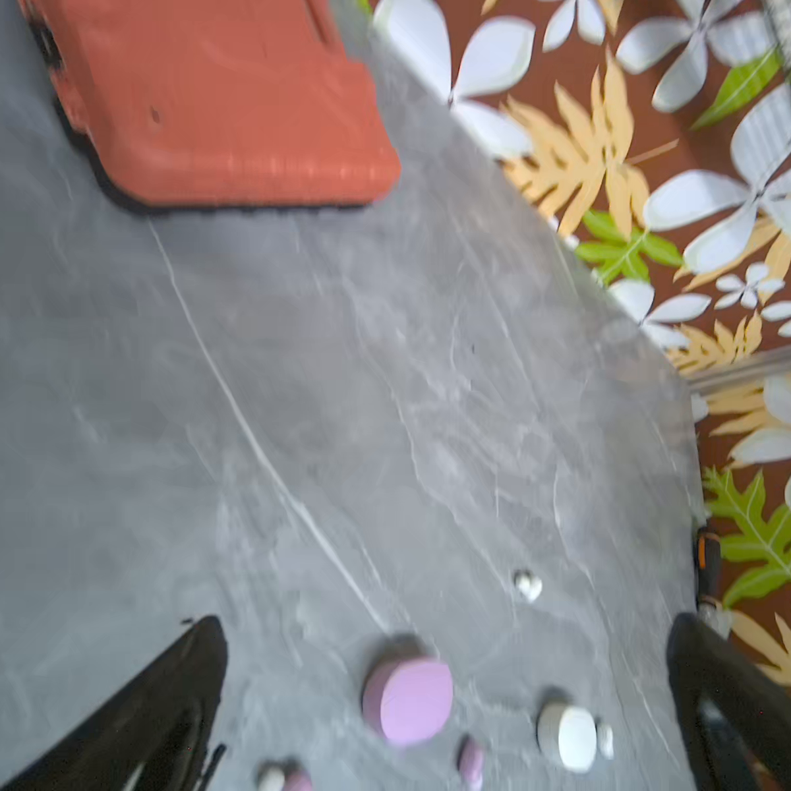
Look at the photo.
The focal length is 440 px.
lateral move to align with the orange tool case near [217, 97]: left 12 centimetres
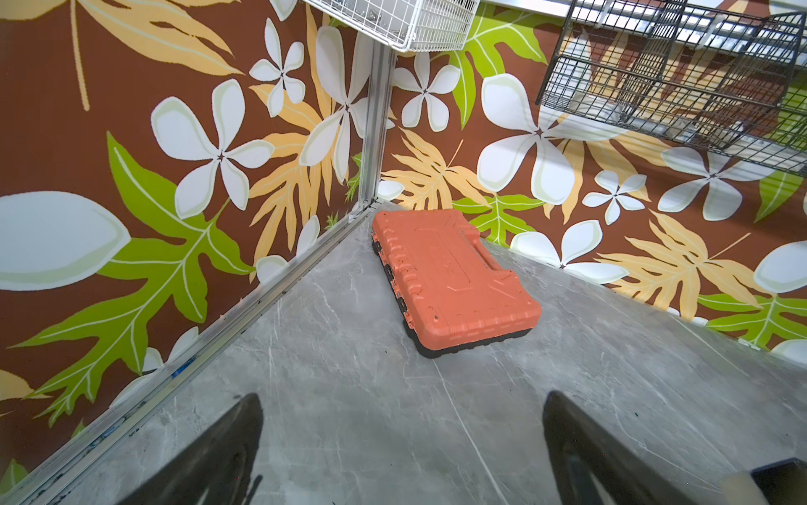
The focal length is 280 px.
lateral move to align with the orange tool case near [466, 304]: right 9 centimetres
